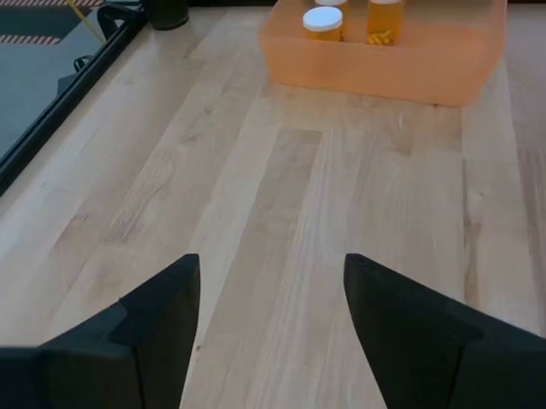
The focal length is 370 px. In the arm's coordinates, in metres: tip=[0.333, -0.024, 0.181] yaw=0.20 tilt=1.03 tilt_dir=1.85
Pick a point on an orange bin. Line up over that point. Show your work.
Orange bin: at (433, 68)
Spot straight below the gripper: (292, 402)
Offset right in the image ≈ 0.168 m
Offset up in the image ≈ 0.287 m
Image right, in the arm's axes = (cos(yaw), sin(yaw)) = (cos(0.20), sin(0.20)) = (0.980, 0.199)
Image up, in the arm's axes = (-sin(yaw), cos(yaw)) = (-0.199, 0.980)
Move = offset right · image right + offset up · image up = 0.168 · (0.980, 0.199) + 0.287 · (-0.199, 0.980) = (0.108, 0.315) m
Goal = tip + move = (0.333, -0.024) + (0.108, 0.315) = (0.441, 0.291) m
Distance to move = √(0.108² + 0.315²) = 0.333 m
Lined up to begin with (within 0.02 m)? 0.333 ≥ 0.02, so no
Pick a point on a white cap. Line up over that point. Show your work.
White cap: at (322, 17)
Spot straight below the gripper: (292, 402)
Offset right in the image ≈ 0.069 m
Offset up in the image ≈ 0.382 m
Image right, in the arm's axes = (cos(yaw), sin(yaw)) = (cos(0.20), sin(0.20)) = (0.980, 0.199)
Image up, in the arm's axes = (-sin(yaw), cos(yaw)) = (-0.199, 0.980)
Move = offset right · image right + offset up · image up = 0.069 · (0.980, 0.199) + 0.382 · (-0.199, 0.980) = (-0.008, 0.388) m
Goal = tip + move = (0.333, -0.024) + (-0.008, 0.388) = (0.325, 0.364) m
Distance to move = √((-0.008)² + 0.388²) = 0.388 m
Lined up to begin with (within 0.02 m)? 0.388 ≥ 0.02, so no
